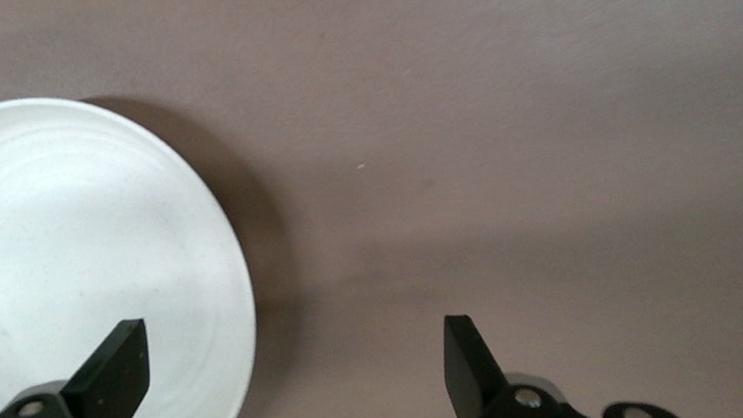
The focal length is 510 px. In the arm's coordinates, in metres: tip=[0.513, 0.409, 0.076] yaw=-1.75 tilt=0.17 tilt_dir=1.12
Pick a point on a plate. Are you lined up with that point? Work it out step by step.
Plate: pixel (61, 224)
Going straight down, the gripper lands at: (331, 256)
Error right in the picture ≈ -0.137 m
Error up in the picture ≈ 0.014 m
Picture right, in the arm's axes = (cos(yaw), sin(yaw)) = (cos(-1.75), sin(-1.75)) = (-0.178, -0.984)
Picture up, in the arm's axes = (-sin(yaw), cos(yaw)) = (0.984, -0.178)
Move = error right · picture right + error up · picture up = -0.137 · (-0.178, -0.984) + 0.014 · (0.984, -0.178) = (0.038, 0.132) m
New position = tip + move = (0.513, 0.409) + (0.038, 0.132) = (0.551, 0.541) m
Length of the move = √(0.038² + 0.132²) = 0.137 m
Lined up (within 0.02 m)? 0.137 ≥ 0.02, so no
